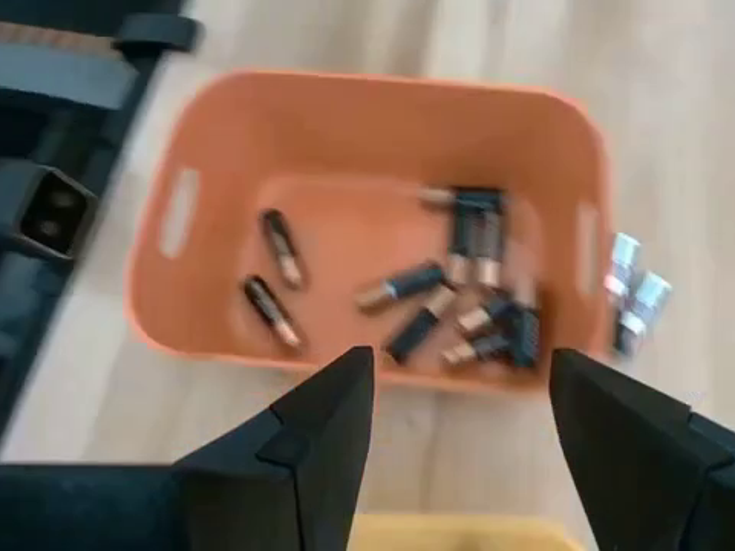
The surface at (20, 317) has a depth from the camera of 31 cm.
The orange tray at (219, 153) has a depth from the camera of 27 cm.
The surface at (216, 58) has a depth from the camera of 36 cm.
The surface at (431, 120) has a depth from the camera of 26 cm.
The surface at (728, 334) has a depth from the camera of 25 cm.
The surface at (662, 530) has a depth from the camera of 6 cm.
